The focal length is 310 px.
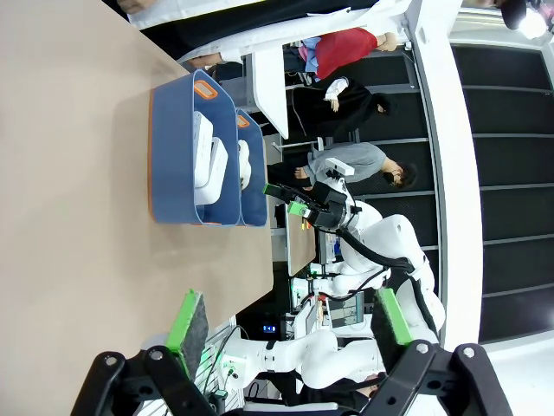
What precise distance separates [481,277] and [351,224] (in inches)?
155.20

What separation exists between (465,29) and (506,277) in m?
3.667

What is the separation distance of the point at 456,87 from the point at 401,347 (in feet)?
15.564

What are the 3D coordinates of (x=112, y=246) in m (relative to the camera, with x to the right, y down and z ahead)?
(-0.236, 0.049, 0.408)

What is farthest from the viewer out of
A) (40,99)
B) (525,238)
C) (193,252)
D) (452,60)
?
(452,60)

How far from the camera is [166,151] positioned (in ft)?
1.605

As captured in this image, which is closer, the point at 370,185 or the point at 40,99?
the point at 40,99

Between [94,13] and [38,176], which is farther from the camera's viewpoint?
[94,13]

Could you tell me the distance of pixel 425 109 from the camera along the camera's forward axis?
155.27 inches

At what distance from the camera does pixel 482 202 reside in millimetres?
3580

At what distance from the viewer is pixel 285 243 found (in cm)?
223.2

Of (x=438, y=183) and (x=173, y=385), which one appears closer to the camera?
(x=173, y=385)

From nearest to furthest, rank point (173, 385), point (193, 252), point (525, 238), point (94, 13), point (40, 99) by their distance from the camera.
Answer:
point (173, 385) → point (40, 99) → point (94, 13) → point (193, 252) → point (525, 238)

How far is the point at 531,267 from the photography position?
10.893 ft

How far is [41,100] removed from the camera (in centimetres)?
28.2

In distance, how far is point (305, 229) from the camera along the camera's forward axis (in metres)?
2.589

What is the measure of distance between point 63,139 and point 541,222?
4941 mm

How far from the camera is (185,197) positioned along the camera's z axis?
0.471 metres

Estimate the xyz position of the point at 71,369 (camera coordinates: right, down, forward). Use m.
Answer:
(-0.254, 0.194, 0.294)

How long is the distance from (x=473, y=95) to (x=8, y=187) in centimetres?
482.7

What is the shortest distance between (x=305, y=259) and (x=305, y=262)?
0.022 meters

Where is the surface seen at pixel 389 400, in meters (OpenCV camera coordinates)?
(0.034, 0.056, 0.078)

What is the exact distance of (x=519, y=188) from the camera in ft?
11.113
